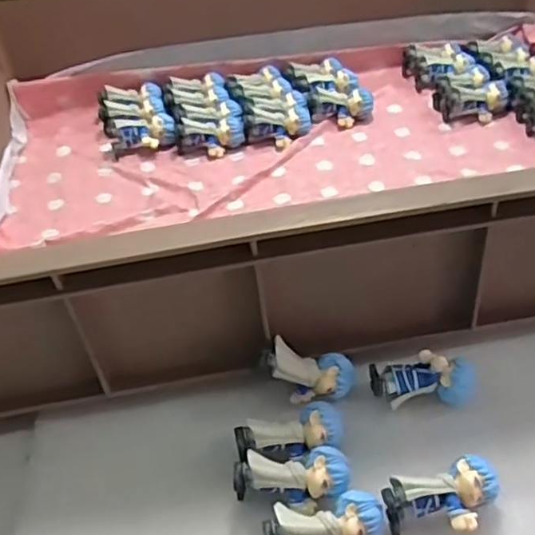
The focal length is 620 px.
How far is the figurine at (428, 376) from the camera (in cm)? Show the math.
Endpoints: (369, 379), (474, 376)
Physical size ≈ 6.4 cm
Size in the image = √((474 - 369)² + (379 - 376)²) = 105 px
Depth = focal length · physical size / size in the image = 620 · 6.4 / 105 = 37.8 cm
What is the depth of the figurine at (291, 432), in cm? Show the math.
Endpoints: (236, 444), (342, 421)
Physical size ≈ 6.2 cm
Size in the image = √((342 - 236)² + (444 - 421)²) = 108 px
Depth = focal length · physical size / size in the image = 620 · 6.2 / 108 = 35.6 cm
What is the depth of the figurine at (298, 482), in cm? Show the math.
Endpoints: (233, 484), (350, 476)
Physical size ≈ 6.5 cm
Size in the image = √((350 - 233)² + (484 - 476)²) = 117 px
Depth = focal length · physical size / size in the image = 620 · 6.5 / 117 = 34.4 cm
